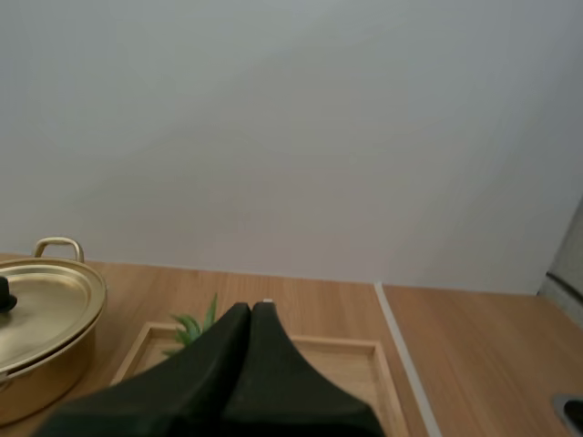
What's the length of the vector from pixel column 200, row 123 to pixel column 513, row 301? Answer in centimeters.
Approx. 52.3 centimeters
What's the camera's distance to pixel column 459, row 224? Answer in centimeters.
Approx. 50.7 centimeters
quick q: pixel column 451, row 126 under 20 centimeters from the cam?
Nope
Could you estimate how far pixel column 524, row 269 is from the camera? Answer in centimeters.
Approx. 53.8 centimeters
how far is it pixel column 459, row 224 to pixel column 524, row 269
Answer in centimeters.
Approx. 13.8 centimeters
